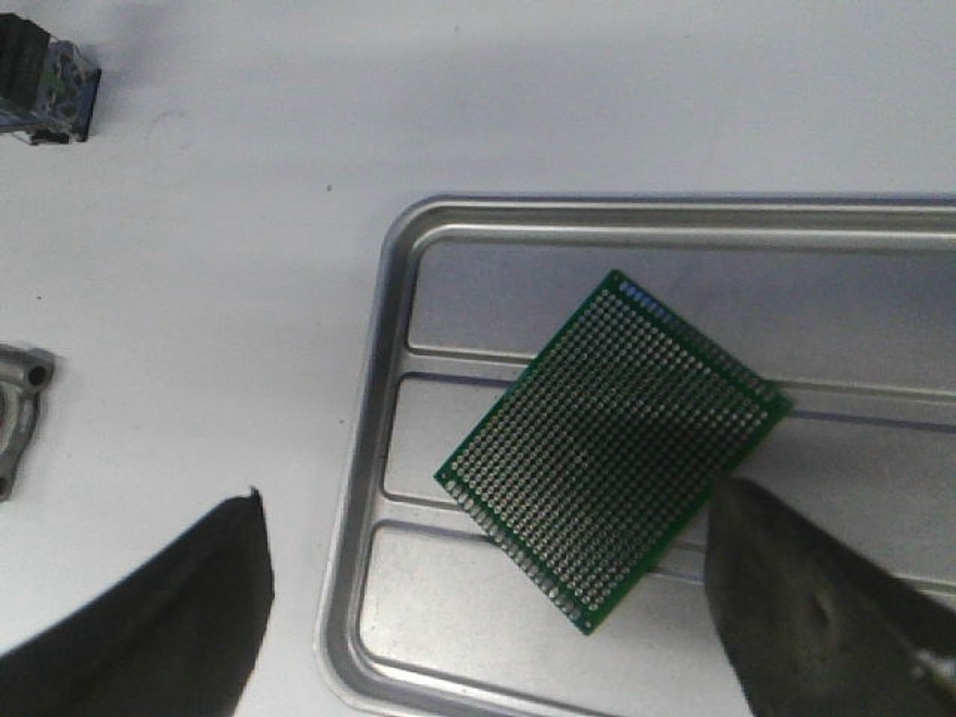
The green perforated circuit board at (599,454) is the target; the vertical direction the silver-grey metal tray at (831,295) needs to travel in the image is down.
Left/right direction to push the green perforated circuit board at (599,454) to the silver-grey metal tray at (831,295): right.
